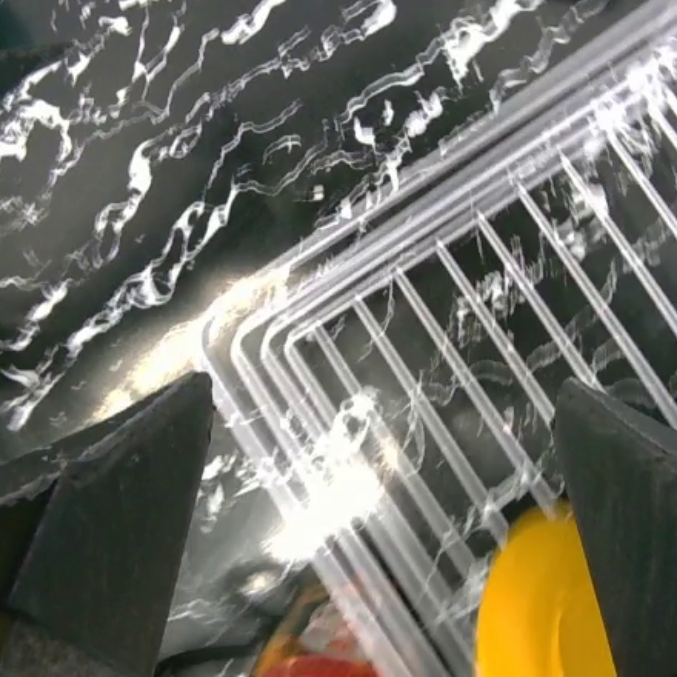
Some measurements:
Q1. Does the dish rack located at (650, 231) sit on the left-hand side of the gripper in this picture? (Y/N)
A1. N

Q2. What's the along-axis gap between the gripper tips and the dish rack located at (650, 231) (mm)? Reply in plain English.
A2. Projected onto the approach axis, the distance from the fingertips to the dish rack located at (650, 231) comes to 197 mm.

Q3. L/R offset to the yellow plate located at (540, 626) from the tips (mm)? Reply in plain English.
A3. Lining my fingers up with the yellow plate located at (540, 626) takes a sideways move of 70 mm right.

Q4. please estimate depth for the yellow plate located at (540, 626)
(Unit: mm) Reply in plain English.
A4. The camera sees the yellow plate located at (540, 626) at a depth of 261 mm.

